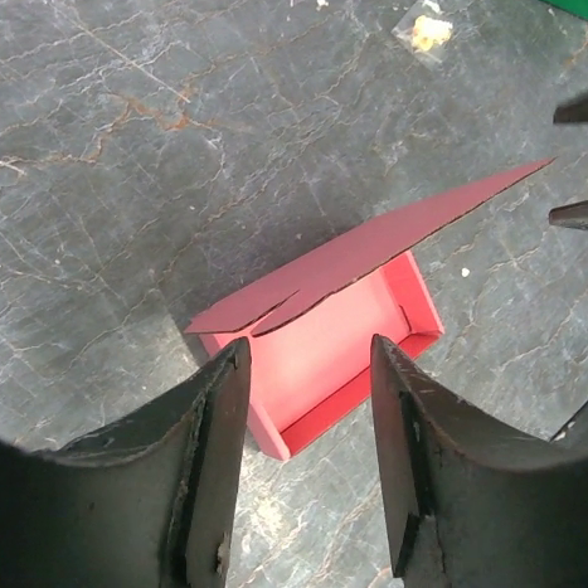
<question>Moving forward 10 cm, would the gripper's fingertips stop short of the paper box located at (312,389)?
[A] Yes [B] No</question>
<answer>B</answer>
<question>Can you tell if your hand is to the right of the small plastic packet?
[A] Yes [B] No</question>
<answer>B</answer>
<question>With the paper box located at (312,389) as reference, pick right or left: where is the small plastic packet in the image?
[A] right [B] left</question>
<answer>A</answer>
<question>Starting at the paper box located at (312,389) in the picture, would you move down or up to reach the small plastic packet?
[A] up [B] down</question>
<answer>A</answer>
